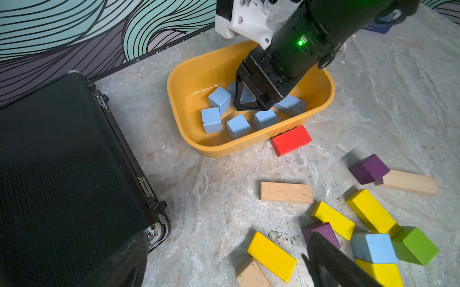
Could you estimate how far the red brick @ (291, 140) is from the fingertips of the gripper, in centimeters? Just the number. 21.2
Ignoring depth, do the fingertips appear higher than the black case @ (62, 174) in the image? no
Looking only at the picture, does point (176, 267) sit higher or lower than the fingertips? lower
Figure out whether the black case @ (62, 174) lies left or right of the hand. left
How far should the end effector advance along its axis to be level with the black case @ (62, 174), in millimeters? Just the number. 106
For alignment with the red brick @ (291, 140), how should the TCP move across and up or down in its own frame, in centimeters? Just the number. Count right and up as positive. (10.7, -2.6)
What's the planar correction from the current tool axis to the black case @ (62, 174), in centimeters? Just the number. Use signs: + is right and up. (-21.0, -3.4)
